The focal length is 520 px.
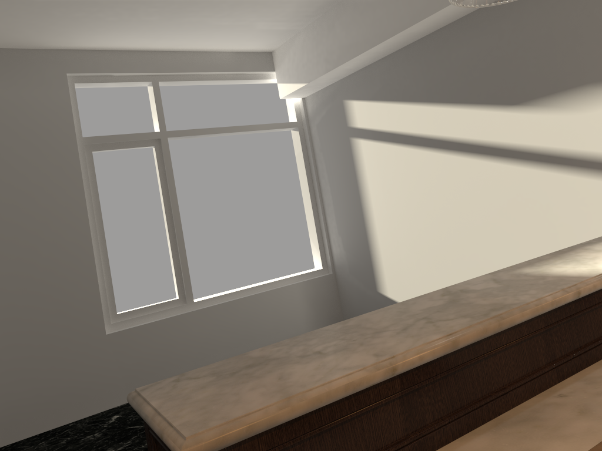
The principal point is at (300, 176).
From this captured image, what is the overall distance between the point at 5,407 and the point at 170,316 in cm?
136

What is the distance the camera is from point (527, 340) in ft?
3.54

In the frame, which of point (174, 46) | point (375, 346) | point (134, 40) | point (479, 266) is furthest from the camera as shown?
point (174, 46)

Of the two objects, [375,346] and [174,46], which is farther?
[174,46]

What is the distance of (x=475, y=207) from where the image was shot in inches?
150

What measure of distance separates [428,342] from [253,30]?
13.7 ft

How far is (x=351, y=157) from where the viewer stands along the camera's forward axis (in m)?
5.02

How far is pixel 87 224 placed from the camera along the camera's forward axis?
4.30m

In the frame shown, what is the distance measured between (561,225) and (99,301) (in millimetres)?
3514

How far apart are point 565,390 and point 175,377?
2.56 feet

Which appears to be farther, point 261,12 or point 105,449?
point 261,12

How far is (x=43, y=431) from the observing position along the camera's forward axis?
393 cm

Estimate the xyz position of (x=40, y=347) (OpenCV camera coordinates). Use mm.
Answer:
(-2005, 1315, 3991)

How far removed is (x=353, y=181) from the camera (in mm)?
5045

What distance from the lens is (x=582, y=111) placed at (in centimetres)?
305

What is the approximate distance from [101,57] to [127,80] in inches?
11.6

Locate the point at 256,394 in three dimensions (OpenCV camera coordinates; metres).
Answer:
(-0.07, 0.34, 0.81)

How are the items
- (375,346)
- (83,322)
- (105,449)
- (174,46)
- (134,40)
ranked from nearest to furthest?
1. (375,346)
2. (105,449)
3. (83,322)
4. (134,40)
5. (174,46)

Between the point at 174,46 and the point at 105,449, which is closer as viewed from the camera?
the point at 105,449

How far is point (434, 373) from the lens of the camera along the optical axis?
3.05 ft

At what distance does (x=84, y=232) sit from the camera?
4.28m

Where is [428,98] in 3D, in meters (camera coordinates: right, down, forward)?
(1.00, -0.61, 4.08)

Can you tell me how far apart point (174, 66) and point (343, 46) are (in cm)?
163
